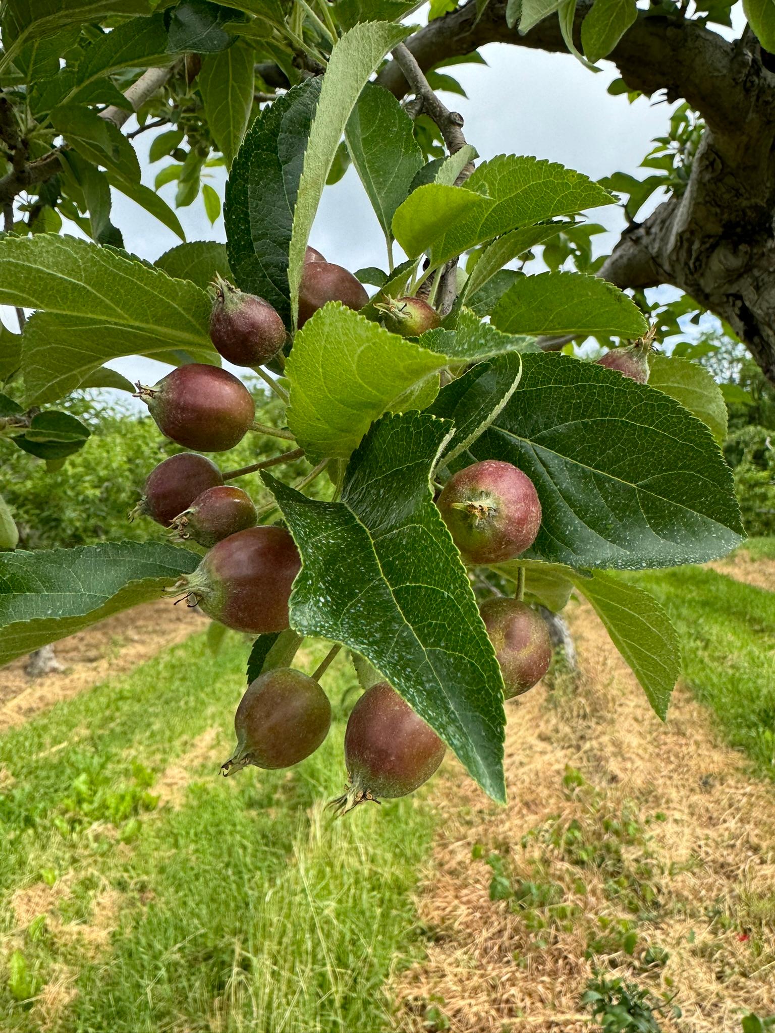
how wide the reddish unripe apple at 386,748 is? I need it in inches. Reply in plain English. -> The real width of the reddish unripe apple at 386,748 is roughly 0.9 in.
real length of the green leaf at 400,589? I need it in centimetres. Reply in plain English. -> The object referred to as the green leaf at 400,589 is roughly 6.7 cm long.
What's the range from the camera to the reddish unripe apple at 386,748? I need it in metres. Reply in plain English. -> The reddish unripe apple at 386,748 appears at a camera distance of 0.206 m.
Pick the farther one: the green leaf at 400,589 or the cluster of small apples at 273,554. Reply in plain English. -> From the camera's viewpoint, the farther of the green leaf at 400,589 and the cluster of small apples at 273,554 is the cluster of small apples.
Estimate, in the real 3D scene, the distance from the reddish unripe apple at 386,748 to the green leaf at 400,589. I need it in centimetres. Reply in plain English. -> The reddish unripe apple at 386,748 and the green leaf at 400,589 are 5.7 cm apart.
